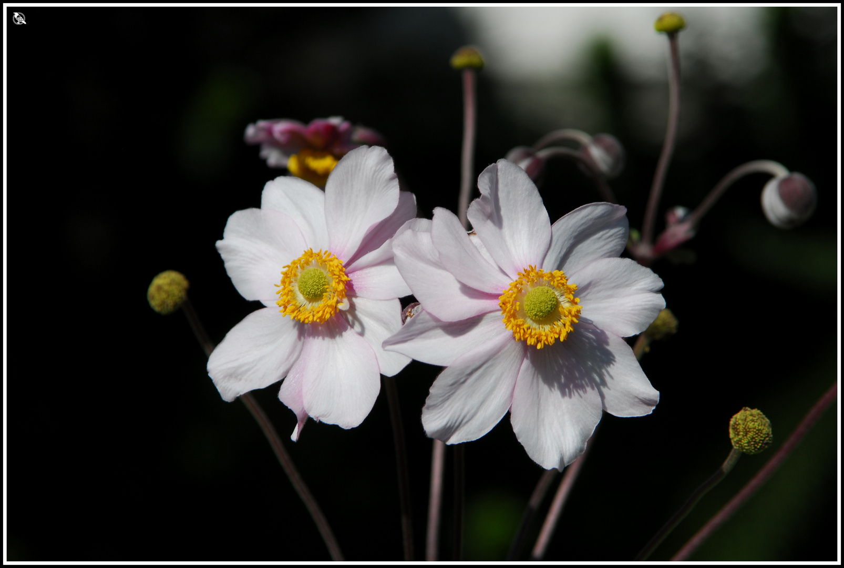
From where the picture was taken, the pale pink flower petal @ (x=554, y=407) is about 0.170 metres away.
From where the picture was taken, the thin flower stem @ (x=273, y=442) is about 0.198 metres away.
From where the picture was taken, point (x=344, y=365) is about 0.174 metres away.
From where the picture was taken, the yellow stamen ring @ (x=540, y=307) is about 0.164 metres away.
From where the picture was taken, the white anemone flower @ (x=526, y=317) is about 0.169 metres away.
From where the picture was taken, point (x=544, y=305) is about 0.164 metres away.
